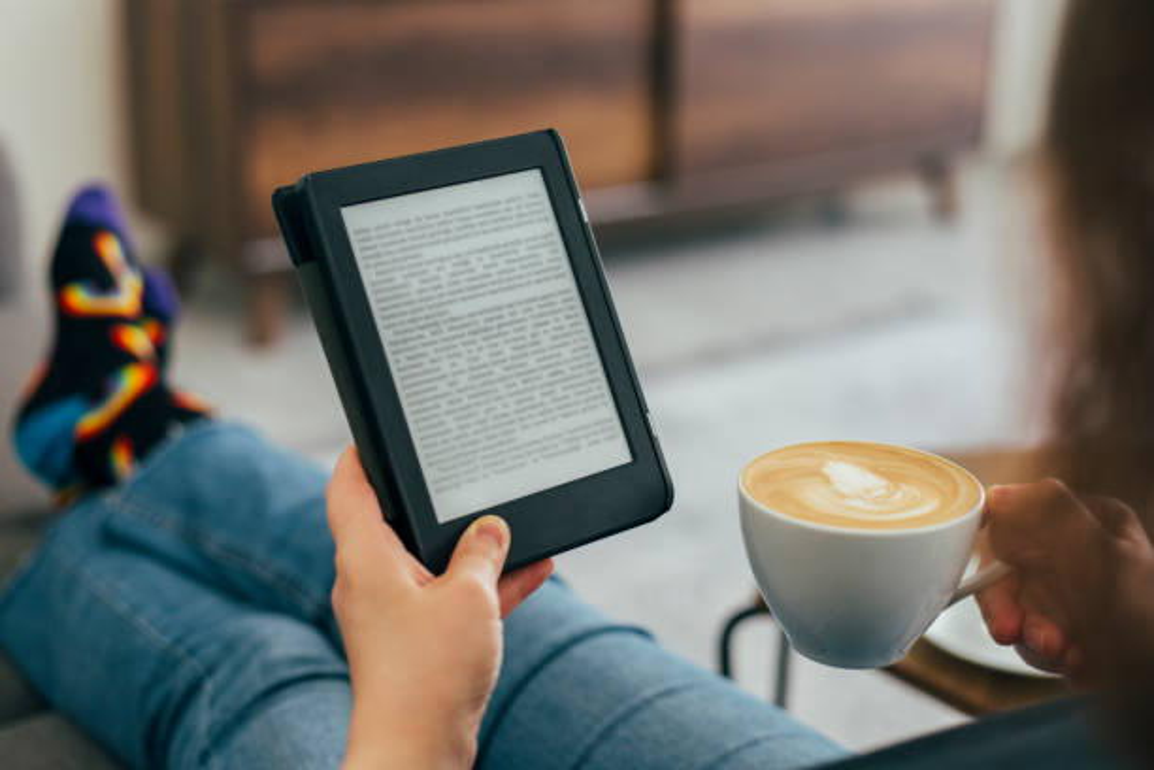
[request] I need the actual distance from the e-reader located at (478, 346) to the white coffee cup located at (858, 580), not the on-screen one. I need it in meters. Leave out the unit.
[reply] 0.172
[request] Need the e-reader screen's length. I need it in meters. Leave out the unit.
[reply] 0.124
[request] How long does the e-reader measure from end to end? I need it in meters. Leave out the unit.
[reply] 0.169
